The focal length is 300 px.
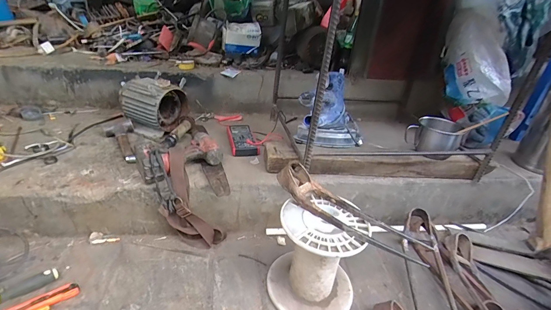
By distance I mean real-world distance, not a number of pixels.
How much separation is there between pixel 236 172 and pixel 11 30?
1.35 m

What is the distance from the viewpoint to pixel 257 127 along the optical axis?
1.38 m

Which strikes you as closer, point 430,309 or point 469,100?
point 430,309

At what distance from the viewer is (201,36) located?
4.528 feet

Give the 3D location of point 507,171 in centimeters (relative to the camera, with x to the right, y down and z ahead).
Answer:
(81.6, 5.9, 105.8)

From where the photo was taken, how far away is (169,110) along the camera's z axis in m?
1.12

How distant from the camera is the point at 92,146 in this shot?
0.98 meters

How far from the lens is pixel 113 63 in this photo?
1.24 metres

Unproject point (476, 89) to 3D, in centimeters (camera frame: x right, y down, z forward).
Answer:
(81.4, -26.6, 121.6)

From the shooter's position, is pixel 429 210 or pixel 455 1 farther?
pixel 455 1

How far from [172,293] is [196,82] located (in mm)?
830

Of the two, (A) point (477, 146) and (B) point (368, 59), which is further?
(B) point (368, 59)

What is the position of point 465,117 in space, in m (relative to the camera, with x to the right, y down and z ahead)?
(0.786, -0.154, 1.242)

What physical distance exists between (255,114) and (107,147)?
616 mm

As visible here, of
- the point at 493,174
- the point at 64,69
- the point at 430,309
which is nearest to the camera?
the point at 430,309

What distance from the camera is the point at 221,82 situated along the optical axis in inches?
50.71

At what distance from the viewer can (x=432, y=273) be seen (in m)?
0.88

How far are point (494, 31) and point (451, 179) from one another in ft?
2.50

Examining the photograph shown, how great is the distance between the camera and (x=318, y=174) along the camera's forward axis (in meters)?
0.93

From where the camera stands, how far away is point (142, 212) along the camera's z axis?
859 mm

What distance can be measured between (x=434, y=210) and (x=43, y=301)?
1.13 meters

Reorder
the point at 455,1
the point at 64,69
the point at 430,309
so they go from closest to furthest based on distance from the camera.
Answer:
the point at 430,309 → the point at 64,69 → the point at 455,1

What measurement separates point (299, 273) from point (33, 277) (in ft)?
2.05
